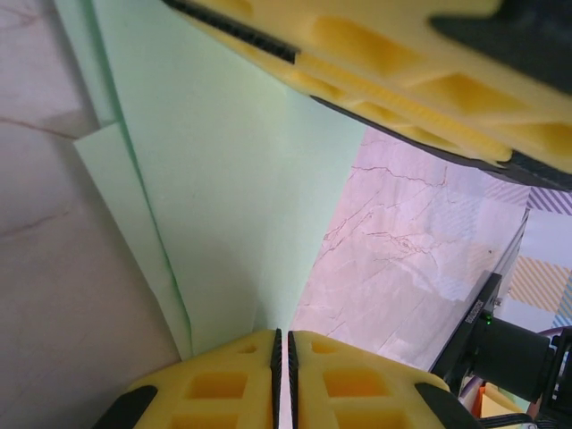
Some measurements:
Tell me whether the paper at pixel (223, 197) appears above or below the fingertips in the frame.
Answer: In the frame, the paper at pixel (223, 197) is above the fingertips.
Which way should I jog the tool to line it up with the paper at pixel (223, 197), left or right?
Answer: From the hand's current position, the paper at pixel (223, 197) is to the left.
